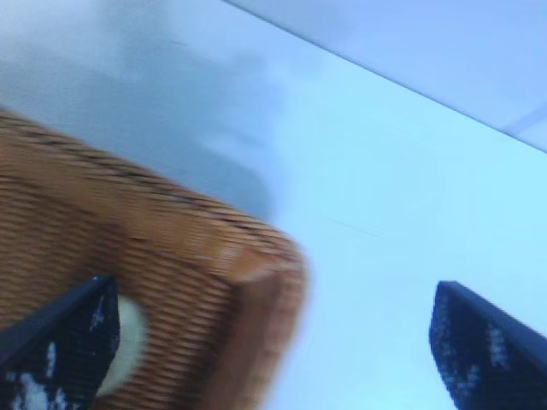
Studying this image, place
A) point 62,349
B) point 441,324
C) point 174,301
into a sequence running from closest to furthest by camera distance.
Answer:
point 62,349 → point 441,324 → point 174,301

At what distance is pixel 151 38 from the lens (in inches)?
13.27

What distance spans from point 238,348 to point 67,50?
0.25 m

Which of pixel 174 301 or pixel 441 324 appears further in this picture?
pixel 174 301

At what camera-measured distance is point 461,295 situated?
0.11 m

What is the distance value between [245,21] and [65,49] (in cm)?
13.7

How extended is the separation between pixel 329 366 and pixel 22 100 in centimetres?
28.8

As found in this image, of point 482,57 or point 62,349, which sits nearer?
point 62,349

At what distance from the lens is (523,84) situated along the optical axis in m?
0.31

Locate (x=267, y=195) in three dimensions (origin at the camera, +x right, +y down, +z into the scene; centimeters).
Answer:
(-0.7, 0.0, 31.9)

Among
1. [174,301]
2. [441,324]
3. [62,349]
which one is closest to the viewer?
[62,349]

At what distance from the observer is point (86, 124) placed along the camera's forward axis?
32.0 cm

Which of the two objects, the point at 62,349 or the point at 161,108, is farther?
the point at 161,108

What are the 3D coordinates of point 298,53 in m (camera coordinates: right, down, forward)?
(0.017, -0.109, 0.337)

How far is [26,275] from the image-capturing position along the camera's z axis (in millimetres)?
296

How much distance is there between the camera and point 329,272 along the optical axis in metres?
0.31

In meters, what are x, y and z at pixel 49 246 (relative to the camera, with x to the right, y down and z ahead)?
(-0.152, 0.034, 0.296)

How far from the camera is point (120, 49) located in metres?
0.33

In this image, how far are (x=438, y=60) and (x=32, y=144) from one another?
10.83 inches

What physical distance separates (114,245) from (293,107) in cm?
16.1

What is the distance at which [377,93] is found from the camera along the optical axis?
336mm

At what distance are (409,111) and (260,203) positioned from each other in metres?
0.14

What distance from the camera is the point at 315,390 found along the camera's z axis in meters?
0.29
